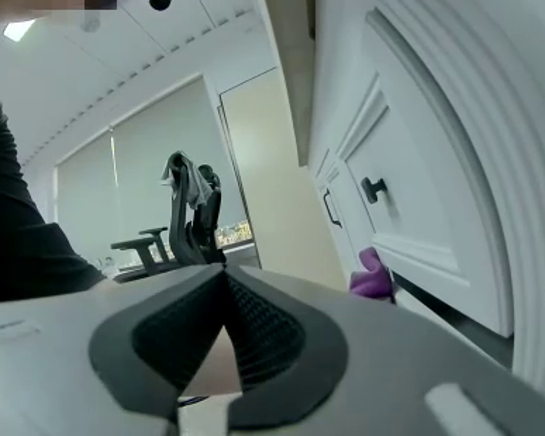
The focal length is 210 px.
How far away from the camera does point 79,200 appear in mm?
2742

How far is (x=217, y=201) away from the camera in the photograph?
1851 mm

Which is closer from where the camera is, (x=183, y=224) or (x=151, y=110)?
(x=183, y=224)

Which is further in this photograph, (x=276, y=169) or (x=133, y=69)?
(x=133, y=69)

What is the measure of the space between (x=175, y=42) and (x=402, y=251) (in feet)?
10.131

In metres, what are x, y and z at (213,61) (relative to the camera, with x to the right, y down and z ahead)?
(-0.680, -1.913, 2.079)

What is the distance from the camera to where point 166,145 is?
2425mm

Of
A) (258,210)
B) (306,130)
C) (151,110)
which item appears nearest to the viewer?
(306,130)

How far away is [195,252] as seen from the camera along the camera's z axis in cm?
130.8

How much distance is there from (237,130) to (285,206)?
0.748 metres

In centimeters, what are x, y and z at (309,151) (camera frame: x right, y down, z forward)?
(13.8, -23.7, 75.5)

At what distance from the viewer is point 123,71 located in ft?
6.398

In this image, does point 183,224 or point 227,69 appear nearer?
point 183,224

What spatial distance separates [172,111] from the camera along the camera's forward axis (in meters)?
2.368

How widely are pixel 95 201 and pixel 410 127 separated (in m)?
3.842

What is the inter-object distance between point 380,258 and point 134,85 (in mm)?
3408

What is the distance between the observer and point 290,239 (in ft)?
4.549

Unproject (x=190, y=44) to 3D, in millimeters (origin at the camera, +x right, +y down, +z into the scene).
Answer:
(-1006, -2235, 2025)

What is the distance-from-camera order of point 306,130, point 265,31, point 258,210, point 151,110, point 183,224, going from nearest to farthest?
point 306,130
point 183,224
point 258,210
point 265,31
point 151,110

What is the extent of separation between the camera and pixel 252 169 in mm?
1510

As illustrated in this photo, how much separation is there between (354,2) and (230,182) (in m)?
2.304

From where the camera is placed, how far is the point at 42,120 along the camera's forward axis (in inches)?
76.81

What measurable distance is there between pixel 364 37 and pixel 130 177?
3.209 metres
